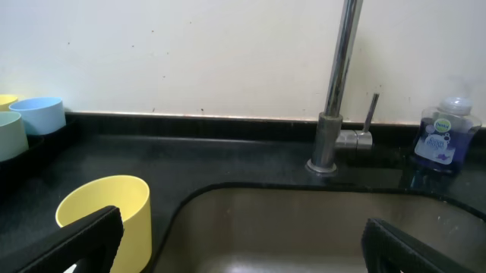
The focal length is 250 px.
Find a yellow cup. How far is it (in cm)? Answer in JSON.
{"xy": [120, 190], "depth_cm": 26.8}
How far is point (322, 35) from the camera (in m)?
0.437
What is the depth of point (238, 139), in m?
0.510
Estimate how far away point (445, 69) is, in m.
0.461
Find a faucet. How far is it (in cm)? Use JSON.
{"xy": [332, 137], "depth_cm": 39.4}
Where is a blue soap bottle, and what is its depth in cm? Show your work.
Pixel: (449, 126)
Opposite edges: (437, 171), (457, 97)
Apparent size = sqrt((457 - 437)^2 + (171 - 97)^2) = 77 px
Physical size ≈ 12.9 cm
Depth = focal length * physical size / apparent size = 250 * 12.9 / 77 = 41.9 cm
